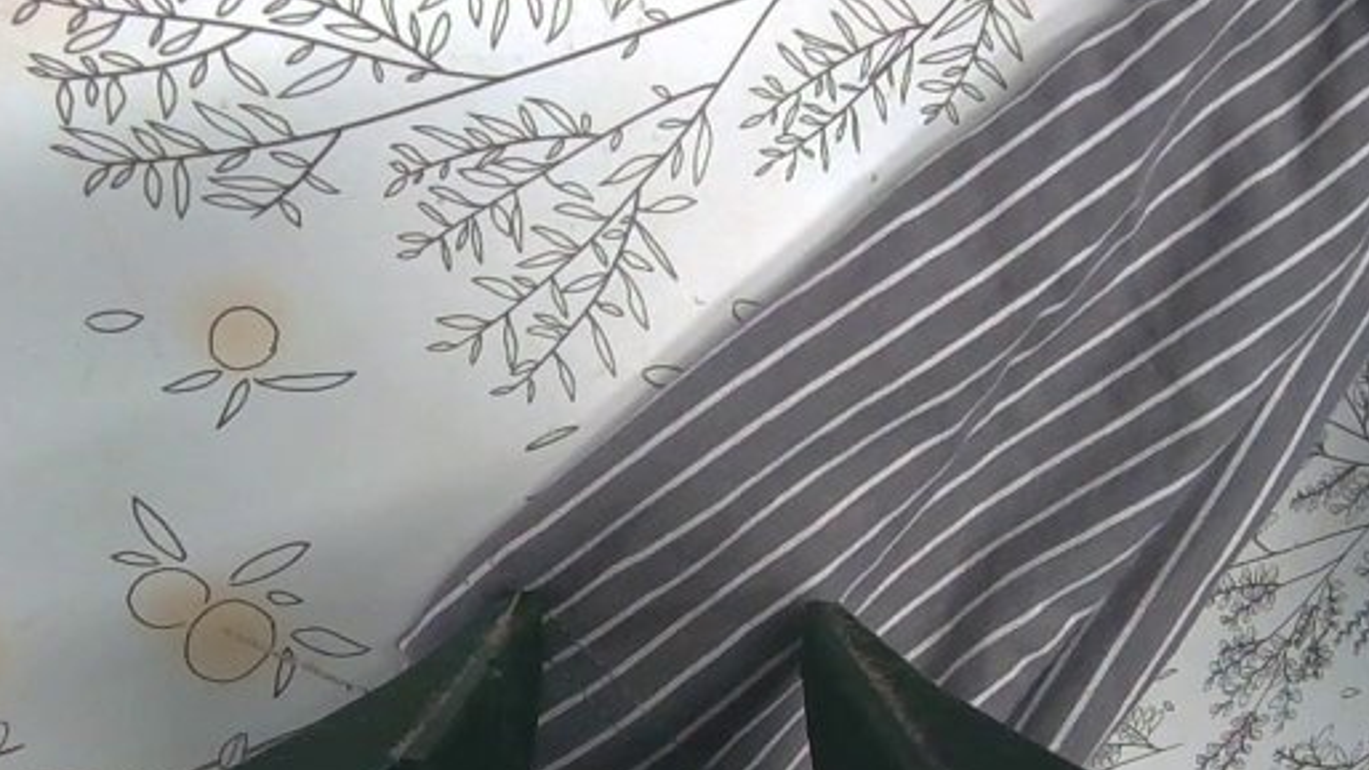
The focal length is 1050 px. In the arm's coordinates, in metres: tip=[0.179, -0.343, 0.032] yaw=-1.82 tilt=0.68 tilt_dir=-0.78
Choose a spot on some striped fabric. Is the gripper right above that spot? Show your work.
Striped fabric: pixel (1002, 432)
Going straight down, the gripper lands at: (652, 607)
Offset right in the image ≈ 0.057 m
Offset up in the image ≈ 0.022 m
Image right, in the arm's axes = (cos(yaw), sin(yaw)) = (cos(-1.82), sin(-1.82)) = (-0.247, -0.969)
Image up, in the arm's axes = (-sin(yaw), cos(yaw)) = (0.969, -0.247)
Move = offset right · image right + offset up · image up = 0.057 · (-0.247, -0.969) + 0.022 · (0.969, -0.247) = (0.007, -0.061) m
Goal = tip + move = (0.179, -0.343) + (0.007, -0.061) = (0.186, -0.404) m
Length of the move = √(0.007² + (-0.061)²) = 0.061 m
Lined up (within 0.02 m)? 0.061 ≥ 0.02, so no
